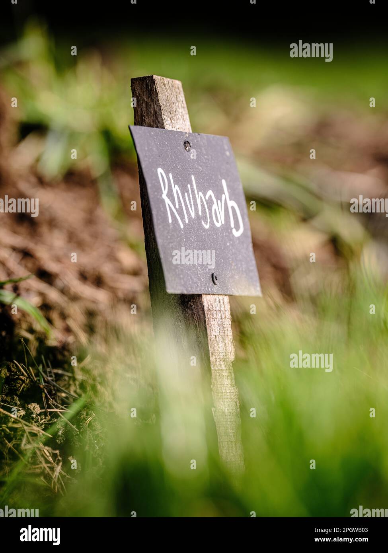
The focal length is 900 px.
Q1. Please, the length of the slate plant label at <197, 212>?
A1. ~10.6 centimetres

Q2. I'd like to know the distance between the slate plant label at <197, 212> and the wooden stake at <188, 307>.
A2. ~5.9 centimetres

